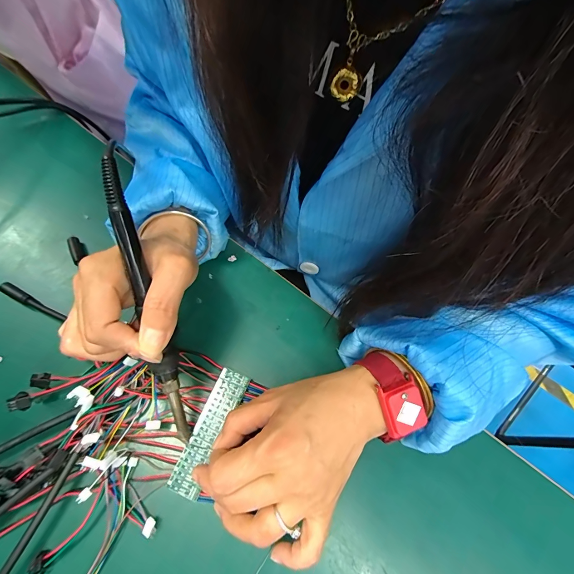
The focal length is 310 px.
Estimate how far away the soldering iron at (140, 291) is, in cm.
21.5
